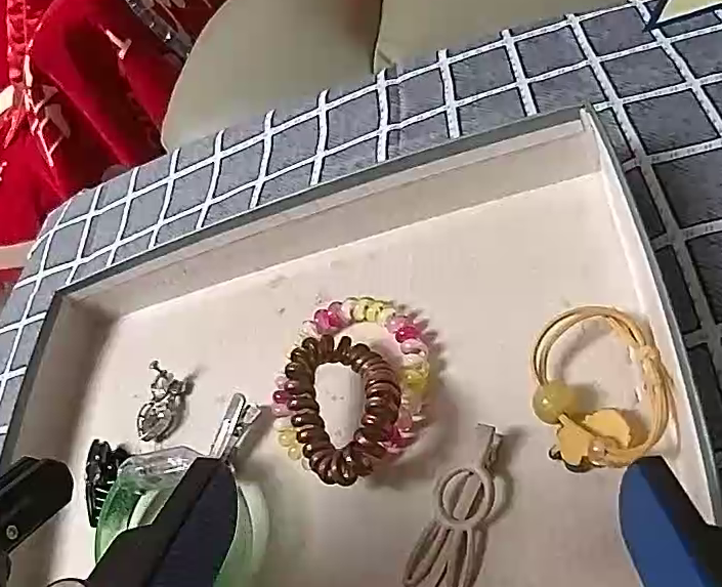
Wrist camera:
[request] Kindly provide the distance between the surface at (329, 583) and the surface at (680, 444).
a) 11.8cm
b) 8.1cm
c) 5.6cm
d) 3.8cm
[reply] a
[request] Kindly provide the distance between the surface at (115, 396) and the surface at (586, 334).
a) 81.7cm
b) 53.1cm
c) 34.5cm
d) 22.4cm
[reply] d
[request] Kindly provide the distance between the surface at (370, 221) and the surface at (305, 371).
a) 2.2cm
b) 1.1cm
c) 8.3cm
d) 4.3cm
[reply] c
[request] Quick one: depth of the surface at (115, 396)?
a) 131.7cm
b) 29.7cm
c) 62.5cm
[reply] b
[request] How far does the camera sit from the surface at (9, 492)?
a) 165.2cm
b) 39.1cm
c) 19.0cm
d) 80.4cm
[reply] c
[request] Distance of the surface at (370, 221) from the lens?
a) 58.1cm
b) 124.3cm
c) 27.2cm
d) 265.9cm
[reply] c
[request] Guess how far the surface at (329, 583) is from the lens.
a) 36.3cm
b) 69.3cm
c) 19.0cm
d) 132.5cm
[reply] c
